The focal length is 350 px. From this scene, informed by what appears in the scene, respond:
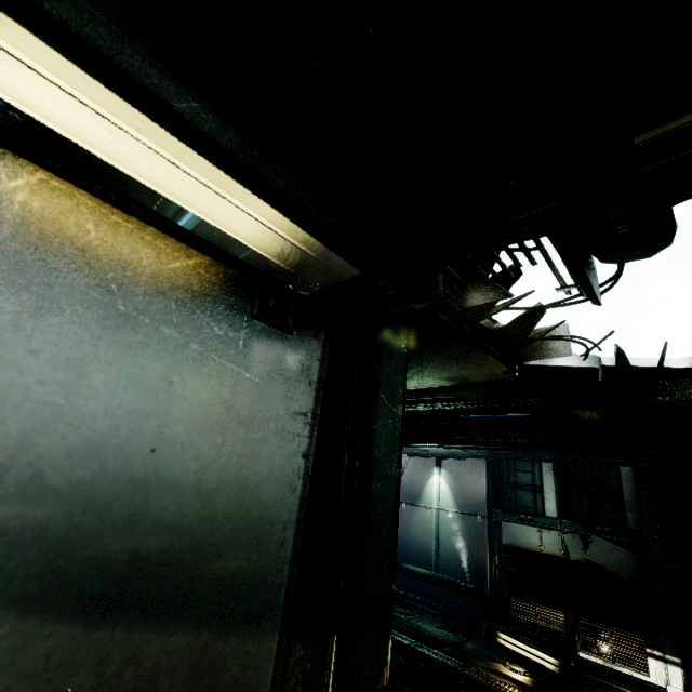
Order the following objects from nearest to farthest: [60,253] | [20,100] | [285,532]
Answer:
[20,100], [60,253], [285,532]

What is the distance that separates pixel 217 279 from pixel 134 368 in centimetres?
32

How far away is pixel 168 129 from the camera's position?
0.58m

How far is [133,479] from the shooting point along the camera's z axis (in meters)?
0.73

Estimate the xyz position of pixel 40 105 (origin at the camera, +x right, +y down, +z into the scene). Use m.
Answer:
(-0.53, -0.42, 0.60)

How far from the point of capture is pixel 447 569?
10828 millimetres

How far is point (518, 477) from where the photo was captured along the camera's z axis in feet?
33.9

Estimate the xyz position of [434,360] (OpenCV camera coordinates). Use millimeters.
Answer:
(798, 132, 3135)

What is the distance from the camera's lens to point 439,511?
1159cm

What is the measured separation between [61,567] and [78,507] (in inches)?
3.9

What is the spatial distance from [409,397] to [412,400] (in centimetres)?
38

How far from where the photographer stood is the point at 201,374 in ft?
2.88

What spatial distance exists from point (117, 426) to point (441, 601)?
1299cm

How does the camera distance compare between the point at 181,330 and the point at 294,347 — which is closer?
the point at 181,330

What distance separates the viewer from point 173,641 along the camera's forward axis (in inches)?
29.0

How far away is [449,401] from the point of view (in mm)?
4387

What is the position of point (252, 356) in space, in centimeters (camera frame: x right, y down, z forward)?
(-27, 3, 99)

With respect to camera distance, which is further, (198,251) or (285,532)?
(285,532)

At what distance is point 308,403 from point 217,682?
2.25 feet

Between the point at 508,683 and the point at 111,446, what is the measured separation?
365 inches

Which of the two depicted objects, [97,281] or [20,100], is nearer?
[20,100]

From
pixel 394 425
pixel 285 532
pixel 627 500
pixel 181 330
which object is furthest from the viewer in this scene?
pixel 627 500

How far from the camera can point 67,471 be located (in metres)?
0.66
